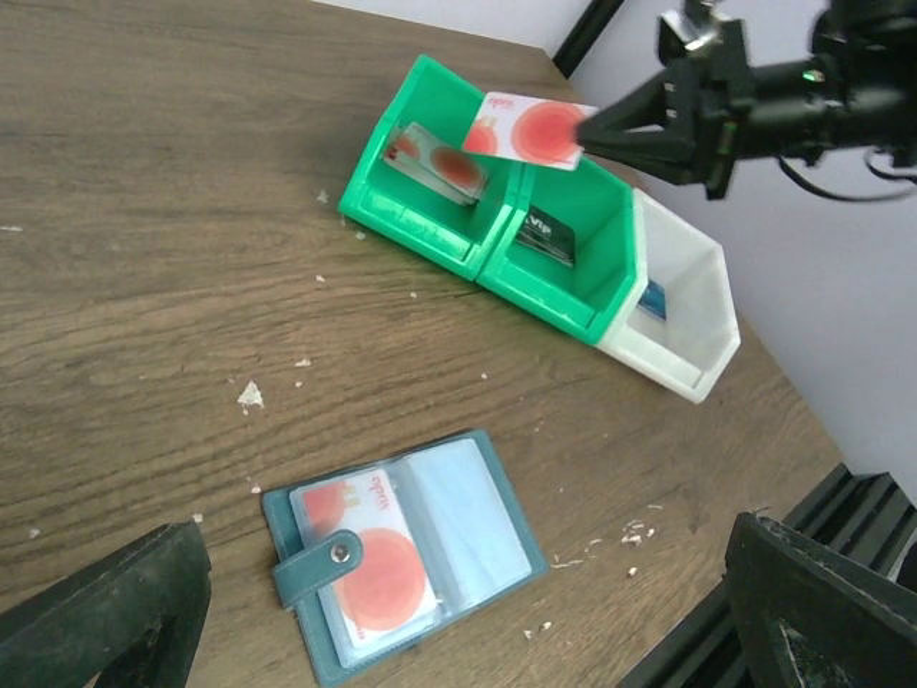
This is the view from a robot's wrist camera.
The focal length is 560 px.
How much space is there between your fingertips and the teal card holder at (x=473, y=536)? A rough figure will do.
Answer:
27 centimetres
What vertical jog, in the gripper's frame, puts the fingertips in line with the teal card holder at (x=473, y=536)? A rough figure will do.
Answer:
18 centimetres down
